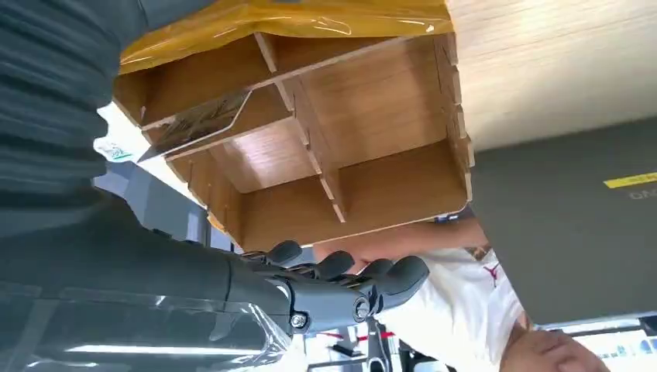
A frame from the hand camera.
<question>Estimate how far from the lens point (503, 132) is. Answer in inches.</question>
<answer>The camera is 18.0 in from point (503, 132).</answer>
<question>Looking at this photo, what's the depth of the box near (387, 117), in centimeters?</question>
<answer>About 26.8 cm.</answer>
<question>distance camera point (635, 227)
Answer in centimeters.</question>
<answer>Close to 32.4 cm.</answer>
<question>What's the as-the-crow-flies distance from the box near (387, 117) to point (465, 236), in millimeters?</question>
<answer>~506 mm</answer>
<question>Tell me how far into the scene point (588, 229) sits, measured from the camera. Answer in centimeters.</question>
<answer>Roughly 33.7 cm from the viewpoint.</answer>
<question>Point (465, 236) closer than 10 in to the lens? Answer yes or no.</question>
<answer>No</answer>
